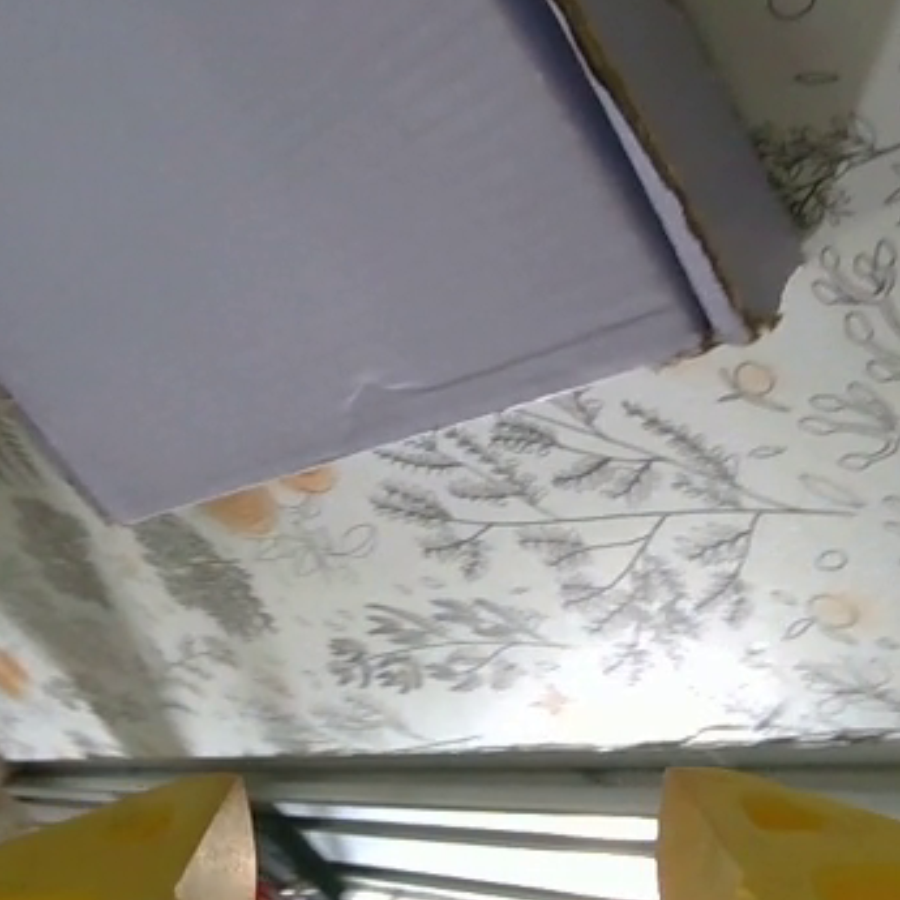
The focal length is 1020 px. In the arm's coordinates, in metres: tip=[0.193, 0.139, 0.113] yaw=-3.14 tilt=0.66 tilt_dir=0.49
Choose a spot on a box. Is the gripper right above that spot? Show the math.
Box: at (212, 105)
Going straight down, the gripper lands at: (824, 283)
Offset right in the image ≈ -0.090 m
Offset up in the image ≈ 0.021 m
Image right, in the arm's axes = (cos(yaw), sin(yaw)) = (cos(-3.14), sin(-3.14)) = (-1.000, -0.002)
Image up, in the arm's axes = (-sin(yaw), cos(yaw)) = (0.002, -1.000)
Move = offset right · image right + offset up · image up = -0.090 · (-1.000, -0.002) + 0.021 · (0.002, -1.000) = (0.090, -0.021) m
Target = tip + move = (0.193, 0.139) + (0.090, -0.021) = (0.283, 0.118) m
Length of the move = √(0.090² + (-0.021)²) = 0.092 m
Lined up (within 0.02 m)? 0.092 ≥ 0.02, so no
